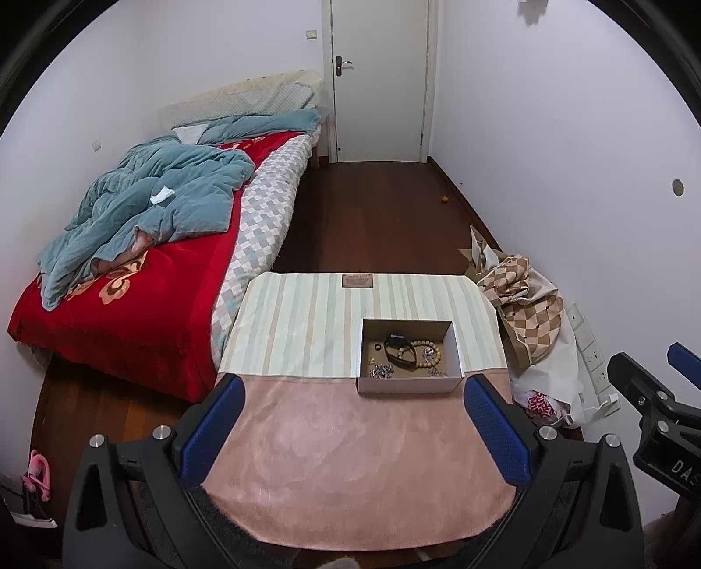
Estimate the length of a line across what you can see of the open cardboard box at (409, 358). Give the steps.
Actual span ~ 13.8 cm
Edges: (409, 393), (411, 319)
Span in pixels = sqrt((411 - 409)**2 + (393 - 319)**2) = 74 px
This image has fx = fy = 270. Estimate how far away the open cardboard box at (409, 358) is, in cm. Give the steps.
Depth = focal length * actual span / span in pixels = 270 * 13.8 / 74 = 50.4 cm
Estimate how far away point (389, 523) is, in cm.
31.1
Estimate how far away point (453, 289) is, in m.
0.630
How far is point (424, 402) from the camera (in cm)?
45.5
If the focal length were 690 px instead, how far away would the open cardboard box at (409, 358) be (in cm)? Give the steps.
Depth = focal length * actual span / span in pixels = 690 * 13.8 / 74 = 128.7 cm
